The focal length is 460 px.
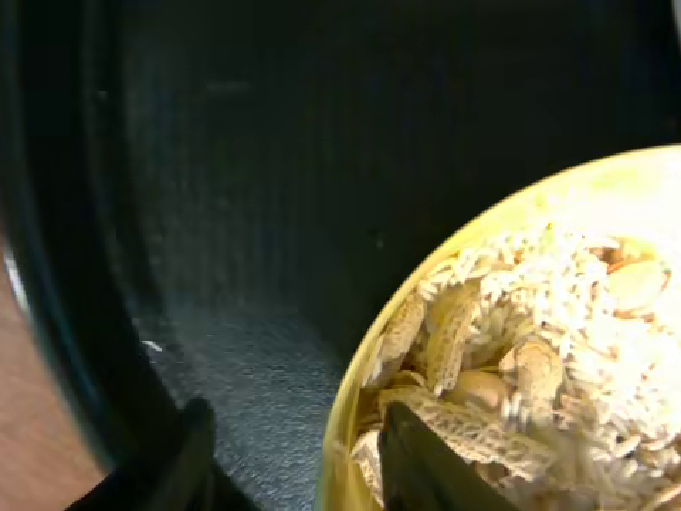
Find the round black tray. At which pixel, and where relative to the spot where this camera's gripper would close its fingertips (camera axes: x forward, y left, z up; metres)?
[199,213], offset (0.027, 0.028, 0.046)

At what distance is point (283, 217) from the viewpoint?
123 millimetres

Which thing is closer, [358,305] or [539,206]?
[539,206]

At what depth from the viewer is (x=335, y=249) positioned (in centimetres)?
12.5

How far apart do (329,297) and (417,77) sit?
6.3cm

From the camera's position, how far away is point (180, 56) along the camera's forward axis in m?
0.118

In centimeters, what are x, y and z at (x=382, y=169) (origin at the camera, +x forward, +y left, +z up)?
(12.4, -1.1, 2.3)

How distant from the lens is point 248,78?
120 millimetres

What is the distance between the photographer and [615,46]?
0.126 meters

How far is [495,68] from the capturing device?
124mm

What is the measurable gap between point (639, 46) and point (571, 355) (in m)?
0.083

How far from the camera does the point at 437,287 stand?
0.352ft

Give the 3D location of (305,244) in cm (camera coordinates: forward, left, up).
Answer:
(12.4, 1.0, 0.3)

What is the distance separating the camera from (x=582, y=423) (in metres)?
0.106

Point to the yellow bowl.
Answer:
(582,168)

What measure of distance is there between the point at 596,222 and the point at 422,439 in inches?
2.50

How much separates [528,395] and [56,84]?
0.136 m
